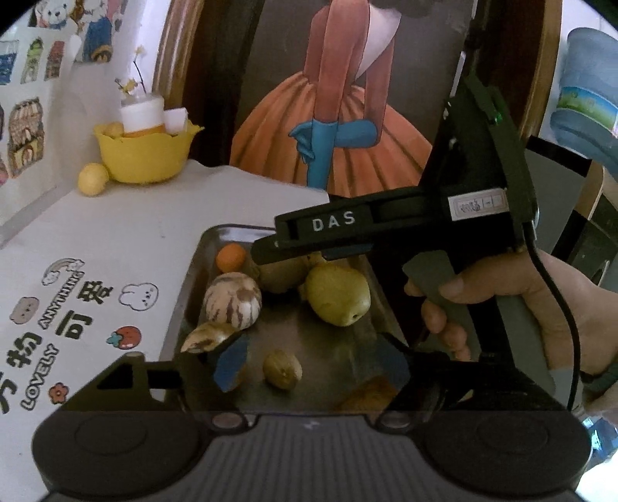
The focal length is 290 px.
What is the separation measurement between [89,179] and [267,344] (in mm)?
397

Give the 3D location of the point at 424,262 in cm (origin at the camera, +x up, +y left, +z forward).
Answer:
(0.4, -7.2, 17.2)

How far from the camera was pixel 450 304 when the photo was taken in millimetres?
161

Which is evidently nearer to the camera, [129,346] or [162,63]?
[129,346]

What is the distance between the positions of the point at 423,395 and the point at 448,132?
0.932m

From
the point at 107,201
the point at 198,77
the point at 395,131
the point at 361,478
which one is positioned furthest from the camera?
the point at 395,131

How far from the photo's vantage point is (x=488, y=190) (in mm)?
116

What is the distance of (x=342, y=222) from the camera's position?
14.1 centimetres

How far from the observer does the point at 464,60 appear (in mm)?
623

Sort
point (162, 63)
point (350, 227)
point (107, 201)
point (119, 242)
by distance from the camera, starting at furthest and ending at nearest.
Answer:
point (162, 63) > point (107, 201) > point (119, 242) > point (350, 227)

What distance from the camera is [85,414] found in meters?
0.048

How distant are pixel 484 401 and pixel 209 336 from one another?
16.0 centimetres

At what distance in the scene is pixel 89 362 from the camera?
0.542 feet

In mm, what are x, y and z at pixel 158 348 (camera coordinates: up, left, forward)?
(-64, 123, 201)

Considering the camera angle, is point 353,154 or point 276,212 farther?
point 353,154

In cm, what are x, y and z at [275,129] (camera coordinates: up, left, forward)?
(39.2, 10.3, 74.3)

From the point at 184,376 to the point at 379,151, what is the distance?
2.800 feet

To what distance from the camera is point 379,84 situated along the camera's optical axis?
2.225 ft

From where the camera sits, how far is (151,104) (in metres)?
0.368

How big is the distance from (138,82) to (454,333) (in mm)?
630

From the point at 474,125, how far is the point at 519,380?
0.121 meters

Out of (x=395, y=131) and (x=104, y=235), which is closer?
(x=104, y=235)

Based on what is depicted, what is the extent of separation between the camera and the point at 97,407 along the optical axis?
5.2 cm
